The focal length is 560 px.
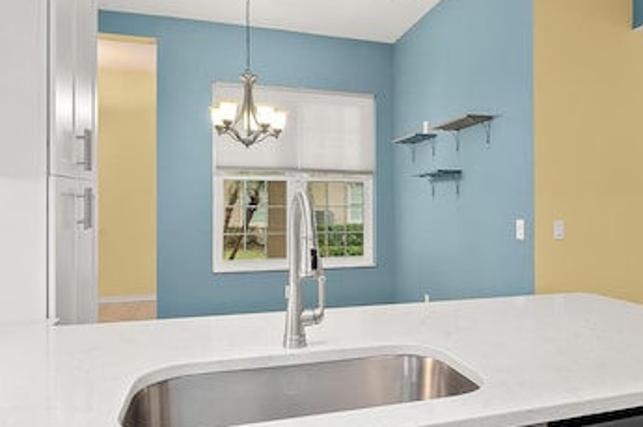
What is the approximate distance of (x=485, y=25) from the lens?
340 centimetres

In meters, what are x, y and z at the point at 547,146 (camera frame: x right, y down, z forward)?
(1.23, -0.37, 2.87)

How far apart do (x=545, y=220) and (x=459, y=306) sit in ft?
4.39

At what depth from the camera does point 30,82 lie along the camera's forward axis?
1929 mm

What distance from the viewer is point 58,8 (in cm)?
201

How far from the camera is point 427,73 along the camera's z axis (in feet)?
14.5

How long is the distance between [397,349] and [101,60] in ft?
20.0

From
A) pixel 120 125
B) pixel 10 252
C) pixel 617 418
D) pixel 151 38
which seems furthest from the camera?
pixel 120 125

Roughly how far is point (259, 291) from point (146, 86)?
3.56m

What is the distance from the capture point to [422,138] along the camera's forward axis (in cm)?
440

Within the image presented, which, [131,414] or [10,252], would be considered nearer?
[131,414]

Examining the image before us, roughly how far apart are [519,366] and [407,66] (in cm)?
413

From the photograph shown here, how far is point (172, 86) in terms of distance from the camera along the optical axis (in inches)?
193

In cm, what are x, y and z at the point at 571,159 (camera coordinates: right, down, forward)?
(139, -30, 290)

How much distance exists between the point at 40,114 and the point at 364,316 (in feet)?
3.95

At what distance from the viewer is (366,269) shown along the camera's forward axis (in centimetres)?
525

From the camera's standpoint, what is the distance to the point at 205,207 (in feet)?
16.4

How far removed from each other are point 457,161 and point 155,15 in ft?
9.13

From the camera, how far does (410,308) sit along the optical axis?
5.90 feet

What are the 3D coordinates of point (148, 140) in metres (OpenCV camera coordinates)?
(-2.05, -0.90, 7.31)

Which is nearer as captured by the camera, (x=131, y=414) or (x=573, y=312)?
(x=131, y=414)

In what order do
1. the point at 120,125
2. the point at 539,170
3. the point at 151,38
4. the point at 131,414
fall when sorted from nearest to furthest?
the point at 131,414 < the point at 539,170 < the point at 151,38 < the point at 120,125

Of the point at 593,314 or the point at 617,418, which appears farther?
the point at 593,314
